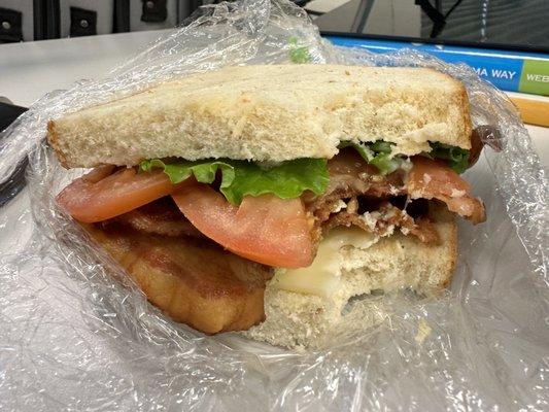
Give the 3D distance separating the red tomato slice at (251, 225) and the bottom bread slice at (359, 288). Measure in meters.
0.048 m
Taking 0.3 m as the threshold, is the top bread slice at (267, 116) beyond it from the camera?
Nope.
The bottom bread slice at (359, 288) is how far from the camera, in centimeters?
It's 25.8 cm away.
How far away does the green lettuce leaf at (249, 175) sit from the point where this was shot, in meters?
Roughly 0.232 m from the viewpoint.
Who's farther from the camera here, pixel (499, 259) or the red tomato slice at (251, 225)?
That would be pixel (499, 259).
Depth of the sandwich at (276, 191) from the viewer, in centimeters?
Depth: 22.7 cm.
